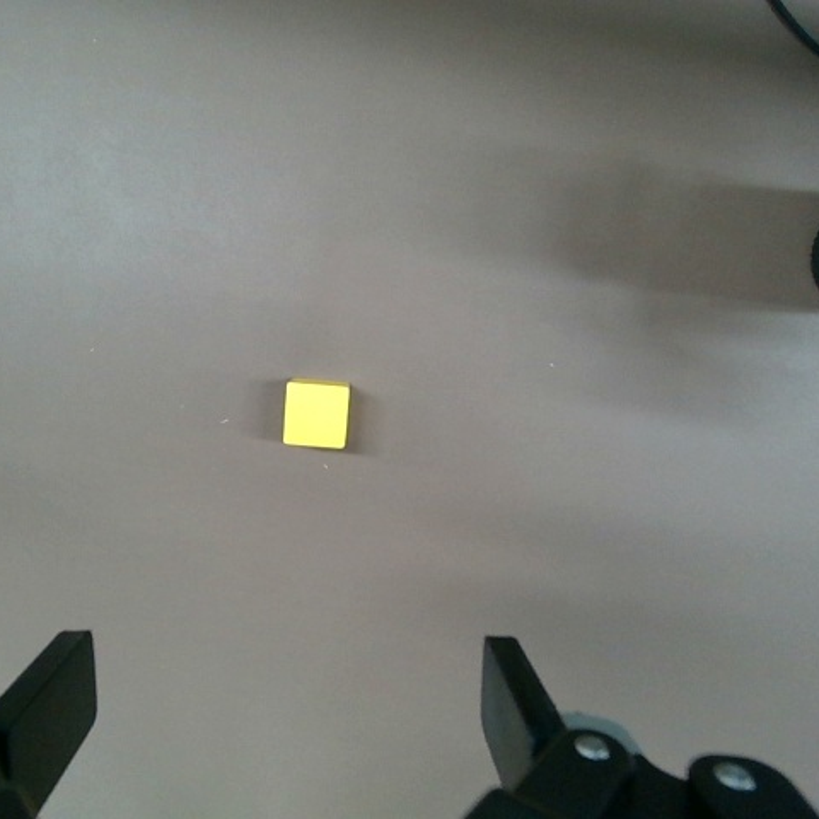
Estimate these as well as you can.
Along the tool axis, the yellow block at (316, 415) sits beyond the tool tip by 365 millimetres.
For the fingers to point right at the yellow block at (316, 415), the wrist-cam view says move up.
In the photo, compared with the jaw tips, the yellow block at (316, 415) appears higher.
